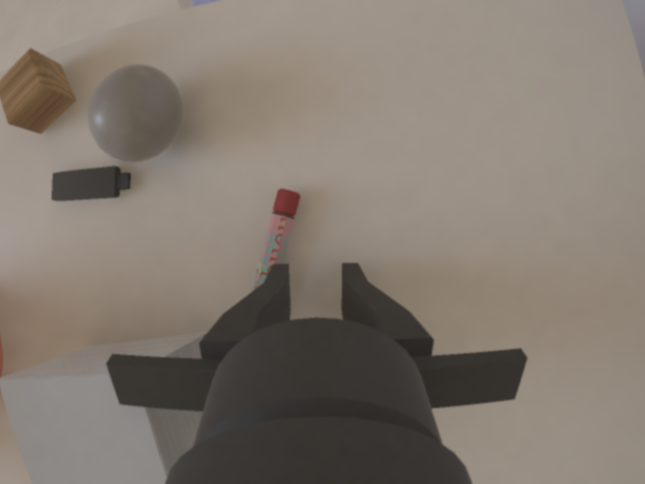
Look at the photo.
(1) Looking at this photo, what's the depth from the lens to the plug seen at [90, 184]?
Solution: ~18.4 centimeters.
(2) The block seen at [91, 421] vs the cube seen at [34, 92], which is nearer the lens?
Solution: The block.
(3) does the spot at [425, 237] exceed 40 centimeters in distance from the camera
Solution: No.
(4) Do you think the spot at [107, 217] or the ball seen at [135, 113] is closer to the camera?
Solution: The ball seen at [135, 113].
